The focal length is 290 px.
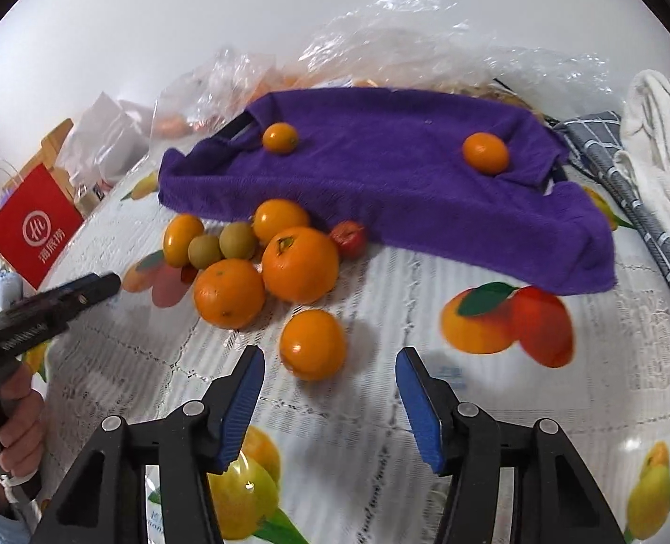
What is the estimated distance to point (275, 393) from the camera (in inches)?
5.21

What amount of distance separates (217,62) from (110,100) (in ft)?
0.861

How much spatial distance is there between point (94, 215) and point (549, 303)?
49.2 centimetres

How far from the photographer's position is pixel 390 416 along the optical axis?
0.119 m

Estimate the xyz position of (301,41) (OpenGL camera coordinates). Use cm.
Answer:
(-4.8, 35.4, -33.9)

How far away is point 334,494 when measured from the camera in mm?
98

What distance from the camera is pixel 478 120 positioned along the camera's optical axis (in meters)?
0.253

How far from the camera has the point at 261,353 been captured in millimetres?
110

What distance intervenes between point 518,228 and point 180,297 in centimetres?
21.7

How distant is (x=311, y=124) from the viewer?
0.306 m

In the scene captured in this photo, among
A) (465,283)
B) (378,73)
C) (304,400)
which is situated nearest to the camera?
(304,400)

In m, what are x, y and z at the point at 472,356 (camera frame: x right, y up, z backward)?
(0.069, -0.042, -0.130)

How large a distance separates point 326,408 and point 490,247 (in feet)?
0.410

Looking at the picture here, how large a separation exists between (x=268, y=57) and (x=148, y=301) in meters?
0.383

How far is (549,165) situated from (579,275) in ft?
0.330

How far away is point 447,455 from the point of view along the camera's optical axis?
0.058 m

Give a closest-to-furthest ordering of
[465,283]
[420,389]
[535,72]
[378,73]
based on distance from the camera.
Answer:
[420,389] → [465,283] → [535,72] → [378,73]

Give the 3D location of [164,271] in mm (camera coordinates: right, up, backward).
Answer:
(-133, 1, -199)

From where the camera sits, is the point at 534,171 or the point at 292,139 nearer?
the point at 534,171

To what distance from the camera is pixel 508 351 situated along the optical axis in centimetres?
12.7

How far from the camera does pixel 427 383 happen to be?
8.6cm

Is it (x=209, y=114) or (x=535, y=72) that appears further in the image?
(x=209, y=114)

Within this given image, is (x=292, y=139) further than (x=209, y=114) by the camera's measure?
No
